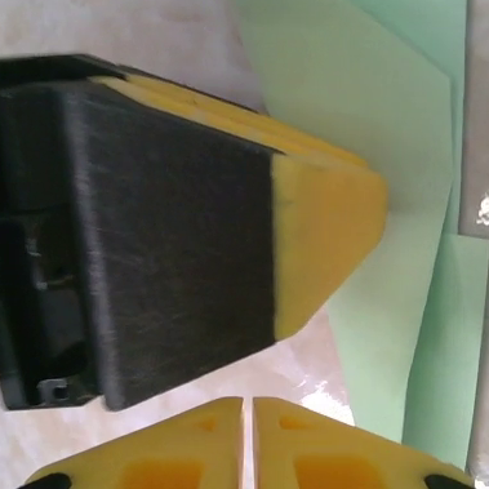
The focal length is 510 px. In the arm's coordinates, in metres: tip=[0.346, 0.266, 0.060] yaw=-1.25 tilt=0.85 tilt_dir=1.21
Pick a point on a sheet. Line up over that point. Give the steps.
Sheet: pixel (401, 107)
Spot straight below the gripper: (373, 372)
Offset right in the picture ≈ 0.010 m
Offset up in the picture ≈ 0.066 m
Picture right, in the arm's axes = (cos(yaw), sin(yaw)) = (cos(-1.25), sin(-1.25)) = (0.315, -0.949)
Picture up, in the arm's axes = (-sin(yaw), cos(yaw)) = (0.949, 0.315)
Move = offset right * picture right + offset up * picture up = 0.010 * (0.315, -0.949) + 0.066 * (0.949, 0.315) = (0.066, 0.011) m
New position = tip + move = (0.346, 0.266) + (0.066, 0.011) = (0.412, 0.277) m
Length of the move = sqrt(0.066^2 + 0.011^2) = 0.067 m
Lined up before the move (within 0.02 m)? 0.067 >= 0.02, so no
